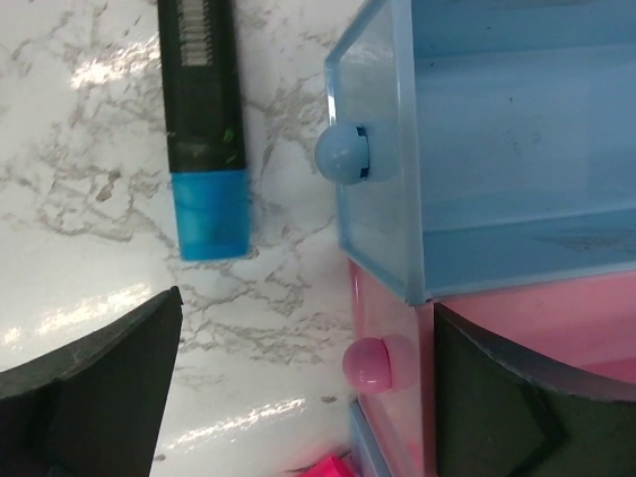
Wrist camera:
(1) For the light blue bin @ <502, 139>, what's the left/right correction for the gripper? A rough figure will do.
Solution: 9 cm to the right, approximately.
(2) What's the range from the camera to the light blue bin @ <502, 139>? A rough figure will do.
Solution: About 18 cm.
